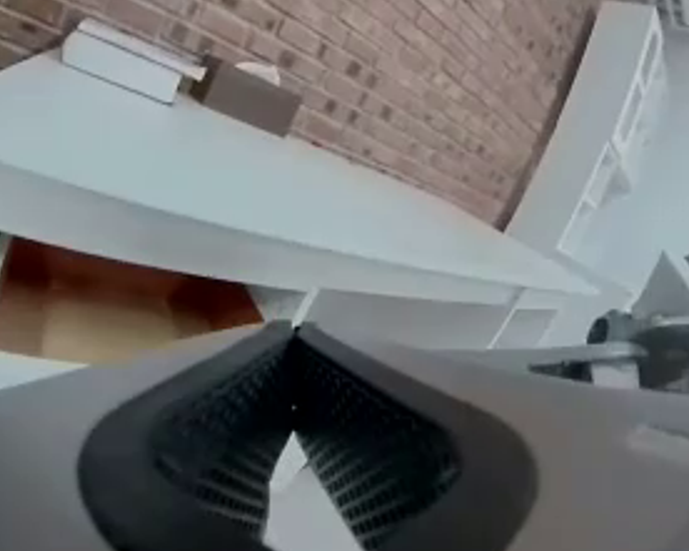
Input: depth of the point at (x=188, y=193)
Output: Estimated at 242 mm.
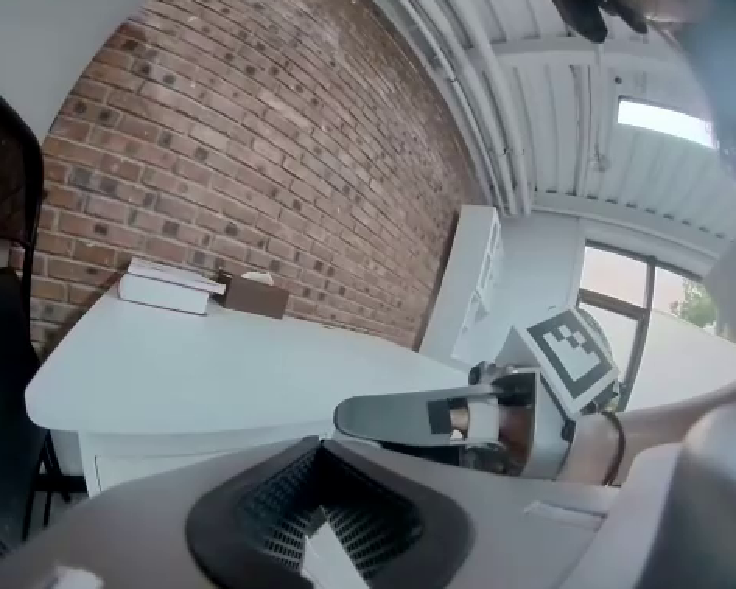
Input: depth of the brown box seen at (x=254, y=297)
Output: Estimated at 624 mm.
